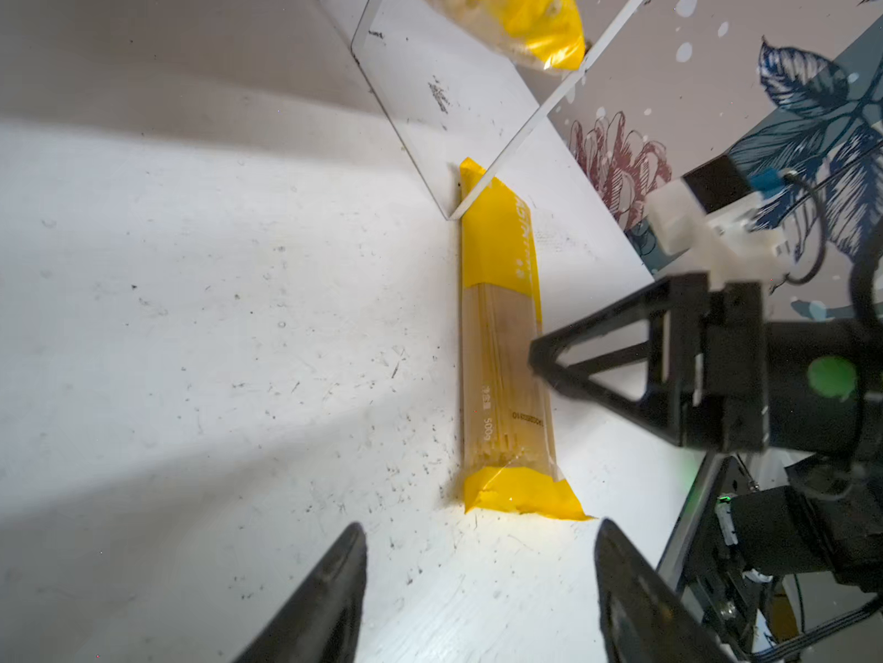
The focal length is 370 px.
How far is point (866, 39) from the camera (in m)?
0.445
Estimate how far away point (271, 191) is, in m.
0.238
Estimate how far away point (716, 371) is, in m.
0.152
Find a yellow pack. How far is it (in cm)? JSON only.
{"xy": [512, 479], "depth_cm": 21.0}
